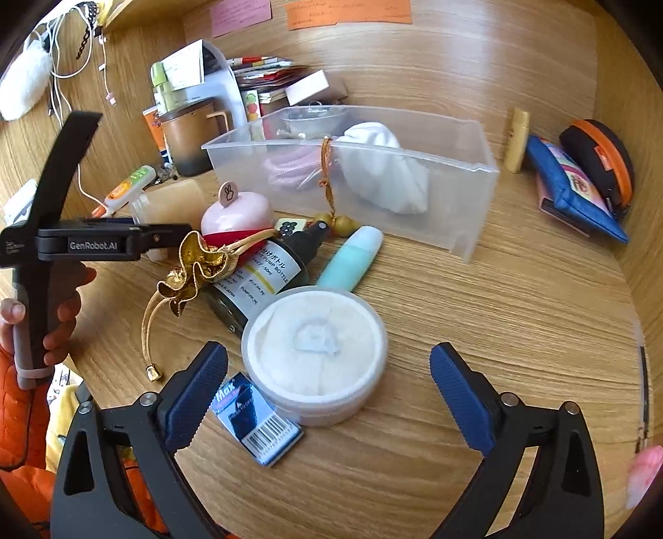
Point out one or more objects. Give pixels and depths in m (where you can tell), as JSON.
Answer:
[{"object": "round tub", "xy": [314, 353], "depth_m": 0.104}, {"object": "clear bin", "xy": [456, 174]}]

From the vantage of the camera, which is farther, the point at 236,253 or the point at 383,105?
the point at 383,105

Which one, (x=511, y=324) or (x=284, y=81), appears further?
(x=284, y=81)

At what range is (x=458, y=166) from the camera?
0.13m

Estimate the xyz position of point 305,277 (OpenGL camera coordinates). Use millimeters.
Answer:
(-13, -2, -147)

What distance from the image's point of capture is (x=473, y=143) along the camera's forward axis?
229mm

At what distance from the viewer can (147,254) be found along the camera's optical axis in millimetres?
209

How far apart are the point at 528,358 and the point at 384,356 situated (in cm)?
10.3

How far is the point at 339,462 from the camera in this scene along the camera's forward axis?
0.313 ft

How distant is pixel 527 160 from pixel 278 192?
0.38m

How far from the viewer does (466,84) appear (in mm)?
263

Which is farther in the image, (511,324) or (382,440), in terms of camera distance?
(511,324)

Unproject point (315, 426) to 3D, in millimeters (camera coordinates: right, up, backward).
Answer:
(-6, -74, -109)

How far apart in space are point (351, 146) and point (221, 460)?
0.659 feet

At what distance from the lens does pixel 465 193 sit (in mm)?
142

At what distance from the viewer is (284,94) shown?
32.6cm

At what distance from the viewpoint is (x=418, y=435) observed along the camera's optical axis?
0.10 meters
